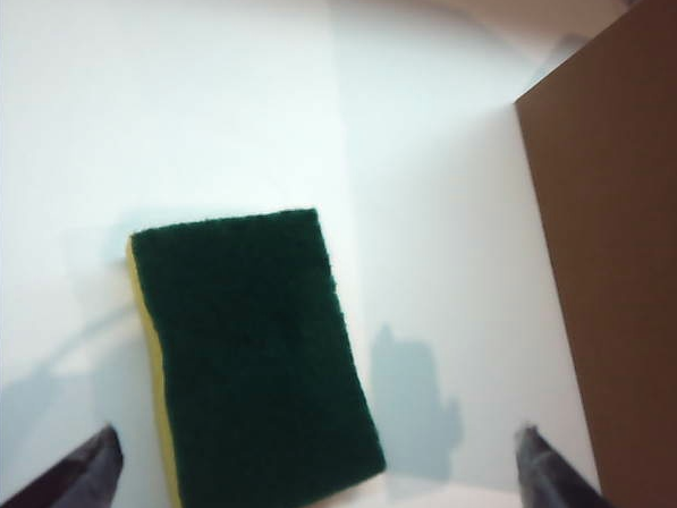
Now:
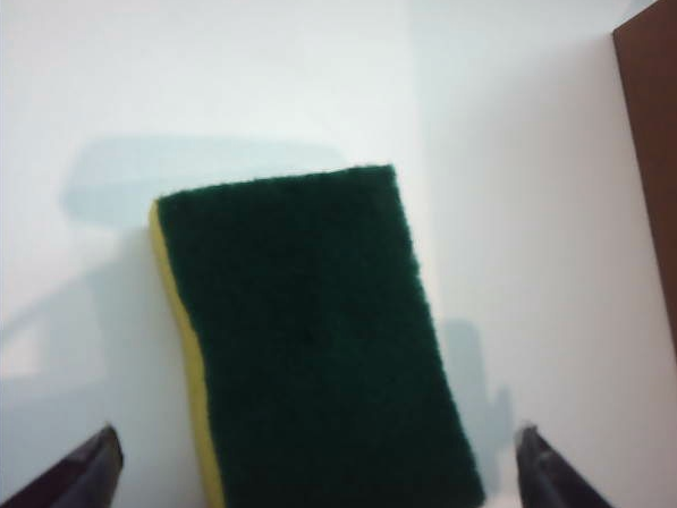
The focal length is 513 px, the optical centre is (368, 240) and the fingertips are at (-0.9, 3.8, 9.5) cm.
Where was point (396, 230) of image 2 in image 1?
[318, 257]
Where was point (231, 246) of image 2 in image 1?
[187, 269]
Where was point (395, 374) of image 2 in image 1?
[314, 368]
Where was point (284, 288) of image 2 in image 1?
[228, 301]
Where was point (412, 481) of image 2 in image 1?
[325, 451]
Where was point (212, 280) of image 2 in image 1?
[172, 294]
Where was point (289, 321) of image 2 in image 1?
[232, 326]
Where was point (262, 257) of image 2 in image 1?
[211, 278]
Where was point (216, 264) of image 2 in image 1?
[175, 283]
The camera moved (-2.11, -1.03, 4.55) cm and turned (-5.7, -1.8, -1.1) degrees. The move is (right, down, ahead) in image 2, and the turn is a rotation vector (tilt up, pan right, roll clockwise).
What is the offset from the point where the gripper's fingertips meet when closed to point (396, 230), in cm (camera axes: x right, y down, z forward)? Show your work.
In image 1: (318, 257)
Lens distortion: small
Corrected for the turn = (318, 257) rotated by (5.7, 1.8, 1.1) degrees = (334, 205)
Disparity in x = 334 - 396 = -62 px
Pixels from centre = 334 - 368 = -34 px
Depth = (focal length * move right - pixels from centre * move ahead) / disparity = (513 * (-2.11) - (-34) * 4.55) / (-62) = (-1082.43 - (-154.7)) / (-62) = -927.73 / (-62) = 15.0 cm
Right of the camera = (x - centre x) * depth / focal length = (396 - 368) * 15.0 / 513 = 0.8 cm
Down from the camera = (y - centre y) * depth / focal length = (230 - 240) * 15.0 / 513 = -0.3 cm
From the fingertips = (right, down, depth) - fingertips = (0.8, -0.3, 15.0) - (-0.9, 3.8, 9.5) = (1.7, -4.1, 5.5) cm
Is that point where the fingertips would close? no
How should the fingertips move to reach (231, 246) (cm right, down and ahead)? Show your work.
In image 1: (187, 269)
Lens distortion: small
Corrected for the turn = (187, 269) rotated by (5.7, 1.8, 1.1) degrees = (205, 215)
Disparity in y = 215 - 246 = -31 px
Pixels from centre = 215 - 240 = -25 px
Depth = (focal length * move down - pixels from centre * move ahead) / disparity = (513 * (-1.03) - (-25) * 4.55) / (-31) = (-528.39 - (-113.75)) / (-31) = -414.64 / (-31) = 13.4 cm
Right of the camera = (x - centre x) * depth / focal length = (231 - 368) * 13.4 / 513 = -3.6 cm
Down from the camera = (y - centre y) * depth / focal length = (246 - 240) * 13.4 / 513 = 0.2 cm
From the fingertips = (right, down, depth) - fingertips = (-3.6, 0.2, 13.4) - (-0.9, 3.8, 9.5) = (-2.7, -3.6, 3.9) cm
Is that point where the fingertips would close? no
